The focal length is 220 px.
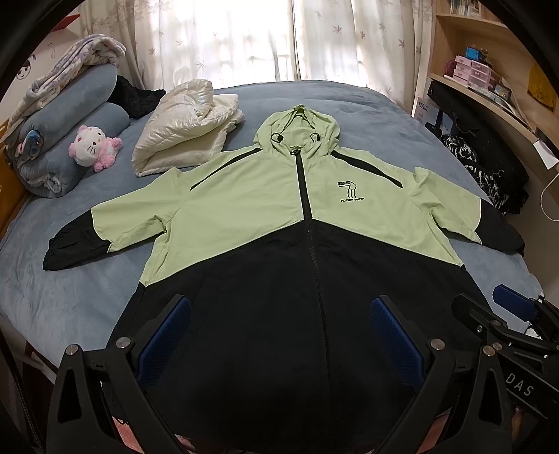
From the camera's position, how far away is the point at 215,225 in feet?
1.11

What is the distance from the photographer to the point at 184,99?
454 millimetres

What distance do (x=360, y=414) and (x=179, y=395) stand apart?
19.9 centimetres

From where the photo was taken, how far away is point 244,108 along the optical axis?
2.340 ft

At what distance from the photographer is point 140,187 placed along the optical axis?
458 millimetres

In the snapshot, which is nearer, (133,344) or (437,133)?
(133,344)

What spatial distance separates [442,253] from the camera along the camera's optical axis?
11.10 inches

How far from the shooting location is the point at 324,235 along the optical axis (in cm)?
32.8

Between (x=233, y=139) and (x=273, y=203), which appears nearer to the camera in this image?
(x=273, y=203)

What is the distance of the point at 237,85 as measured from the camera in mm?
1009

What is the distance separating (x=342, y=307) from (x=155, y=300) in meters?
0.25

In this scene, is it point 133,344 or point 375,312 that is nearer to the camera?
point 133,344

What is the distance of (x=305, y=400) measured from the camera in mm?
175

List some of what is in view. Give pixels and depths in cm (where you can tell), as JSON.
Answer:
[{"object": "green-and-black hooded jacket", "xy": [266, 224], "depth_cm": 34.3}, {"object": "pink plush cat", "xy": [93, 147]}, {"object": "blue bed", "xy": [63, 297]}, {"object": "cream puffer jacket", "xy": [185, 129], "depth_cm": 41.3}]

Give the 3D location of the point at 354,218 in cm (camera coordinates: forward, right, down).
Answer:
(35.1, 13.0, -3.2)

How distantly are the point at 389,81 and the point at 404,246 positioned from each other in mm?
1200

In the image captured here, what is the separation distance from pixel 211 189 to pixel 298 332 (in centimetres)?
31.1

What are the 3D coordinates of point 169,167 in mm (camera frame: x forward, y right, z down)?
(480, -280, -180)
